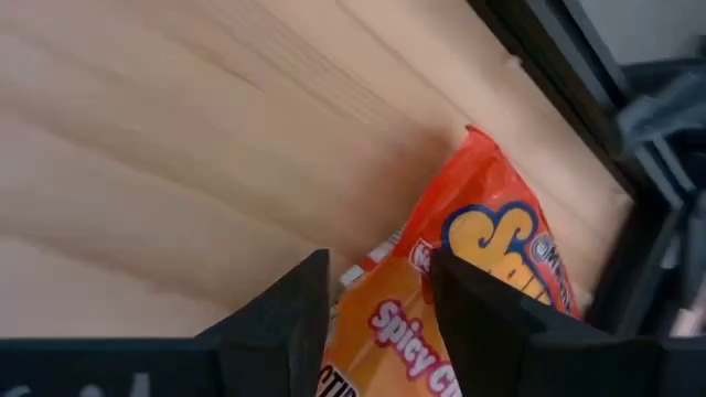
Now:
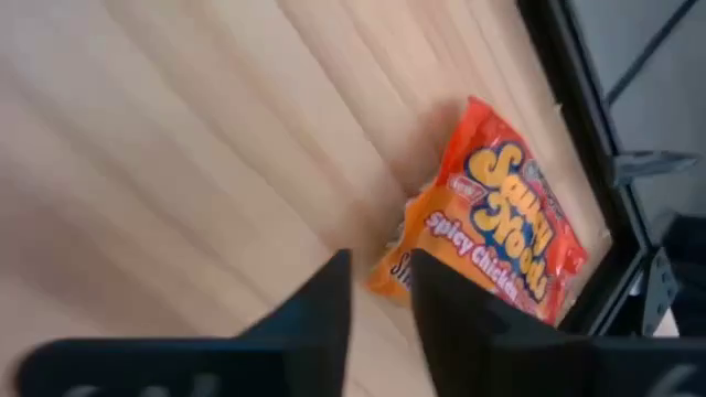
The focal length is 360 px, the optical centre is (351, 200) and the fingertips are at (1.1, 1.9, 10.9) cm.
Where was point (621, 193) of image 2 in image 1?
[636, 155]
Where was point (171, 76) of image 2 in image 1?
out of view
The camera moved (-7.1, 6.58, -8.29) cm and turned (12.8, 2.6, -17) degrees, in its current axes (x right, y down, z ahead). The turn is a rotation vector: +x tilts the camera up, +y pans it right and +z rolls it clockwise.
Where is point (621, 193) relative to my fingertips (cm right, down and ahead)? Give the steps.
In image 1: (636, 155)
Lens distortion: small
With the camera's turn undone = (636, 155) rotated by (-12.8, -2.6, 17) degrees = (605, 317)
Shift in y = 317 − 193 = 124 px
Pixels from centre = 317 − 200 = 117 px
Depth = (focal length × move down − pixels from centre × move ahead) / shift = (360 × 6.58 − 117 × (-8.29)) / 124 = (2368.8 − (-969.93)) / 124 = 3338.73 / 124 = 26.9 cm
Right of the camera ≈ 20.5 cm
Down from the camera ≈ -0.6 cm
Offset = (right, down, depth) − fingertips = (20.5, -0.6, 26.9) − (1.1, 1.9, 10.9) = (19.4, -2.5, 16.0) cm
If I closed now, would that point be between the fingertips? no
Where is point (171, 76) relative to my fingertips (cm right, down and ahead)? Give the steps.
In image 1: out of view, so can't triangulate
Estimated depth ≈ 13.7 cm
Right of the camera = (x − centre x) × depth / focal length = (171 − 351) × 13.7 / 360 = -6.8 cm
Down from the camera = (y − centre y) × depth / focal length = (76 − 200) × 13.7 / 360 = -4.7 cm
Offset = (right, down, depth) − fingertips = (-6.8, -4.7, 13.7) − (1.1, 1.9, 10.9) = (-7.9, -6.6, 2.8) cm
If I closed now, would that point be between the fingertips? no
